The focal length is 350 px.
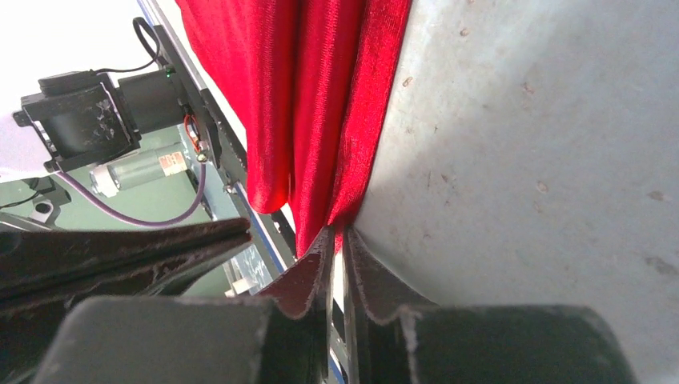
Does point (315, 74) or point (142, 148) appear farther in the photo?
point (142, 148)

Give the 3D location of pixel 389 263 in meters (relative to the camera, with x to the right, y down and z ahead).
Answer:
(0.018, 0.027, 0.130)

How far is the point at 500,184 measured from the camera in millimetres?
73

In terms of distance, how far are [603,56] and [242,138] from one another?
0.839 ft

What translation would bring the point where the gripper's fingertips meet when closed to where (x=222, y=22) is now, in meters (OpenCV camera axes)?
(-0.064, -0.110, 0.039)

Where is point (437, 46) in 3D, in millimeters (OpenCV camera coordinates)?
(20, -31, 74)

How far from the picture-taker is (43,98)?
306 mm

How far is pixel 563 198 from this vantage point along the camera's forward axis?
62 mm

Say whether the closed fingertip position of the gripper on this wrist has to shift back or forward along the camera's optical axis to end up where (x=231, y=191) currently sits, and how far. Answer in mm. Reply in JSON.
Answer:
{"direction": "forward", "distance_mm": 221}

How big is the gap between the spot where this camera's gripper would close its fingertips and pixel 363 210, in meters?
0.022

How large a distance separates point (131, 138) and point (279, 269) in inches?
8.72

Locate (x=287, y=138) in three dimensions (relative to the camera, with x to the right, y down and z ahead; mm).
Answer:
(-22, -22, 137)

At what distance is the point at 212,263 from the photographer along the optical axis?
0.450 ft

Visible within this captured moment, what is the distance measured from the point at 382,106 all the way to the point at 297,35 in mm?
39

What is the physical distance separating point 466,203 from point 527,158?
2.1 cm

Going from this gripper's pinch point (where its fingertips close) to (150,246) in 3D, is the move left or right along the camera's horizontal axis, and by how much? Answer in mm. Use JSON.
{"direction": "left", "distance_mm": 64}

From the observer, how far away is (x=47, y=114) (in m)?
0.310

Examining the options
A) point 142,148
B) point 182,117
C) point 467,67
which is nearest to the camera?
point 467,67

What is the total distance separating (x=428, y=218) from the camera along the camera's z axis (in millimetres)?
99

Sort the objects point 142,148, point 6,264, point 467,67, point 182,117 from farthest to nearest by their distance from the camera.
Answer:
point 142,148, point 182,117, point 6,264, point 467,67

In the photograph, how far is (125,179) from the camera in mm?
766

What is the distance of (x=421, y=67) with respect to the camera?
80 millimetres

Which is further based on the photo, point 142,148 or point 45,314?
point 142,148

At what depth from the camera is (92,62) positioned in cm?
60.8

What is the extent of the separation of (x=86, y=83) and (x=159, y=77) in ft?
0.221

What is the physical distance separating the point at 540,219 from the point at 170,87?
0.402 meters

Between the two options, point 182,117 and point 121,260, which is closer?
point 121,260
